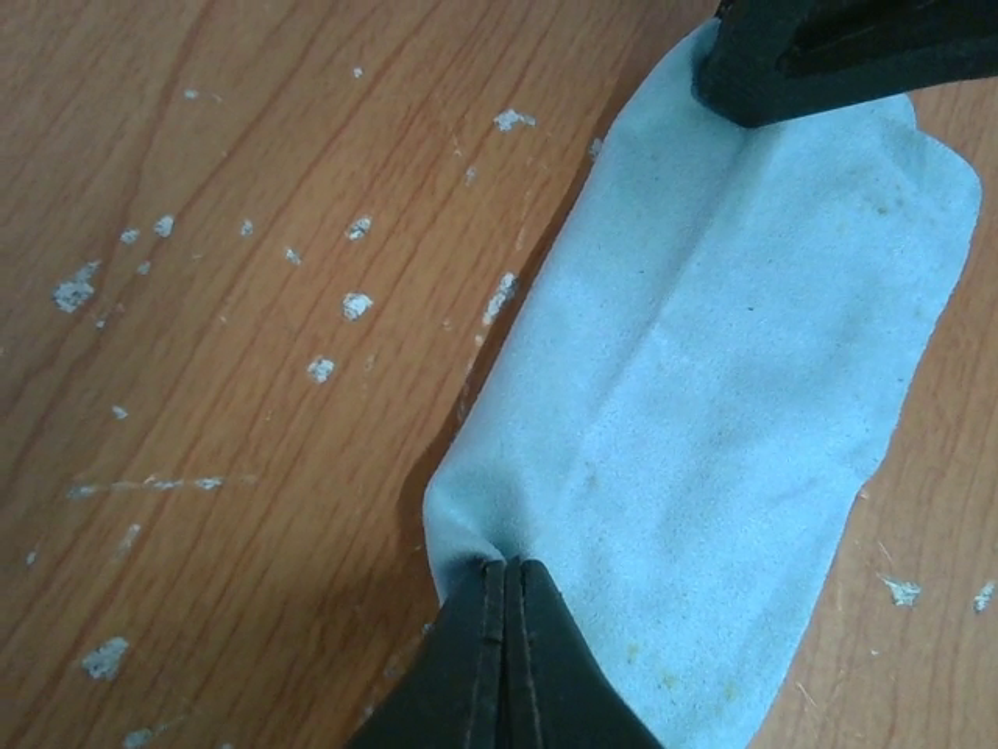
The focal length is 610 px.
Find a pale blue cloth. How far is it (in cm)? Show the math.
Location: (733, 390)
Edge pixels: (530, 293), (879, 467)
Size in the image = √((879 - 530)² + (467 - 293)²) = 390 px
Physical size ≈ 7.3 cm
Depth = focal length · physical size / size in the image = 610 · 7.3 / 390 = 11.4 cm
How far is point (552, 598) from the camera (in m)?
0.078
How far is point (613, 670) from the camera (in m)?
0.099
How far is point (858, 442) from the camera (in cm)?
11.2
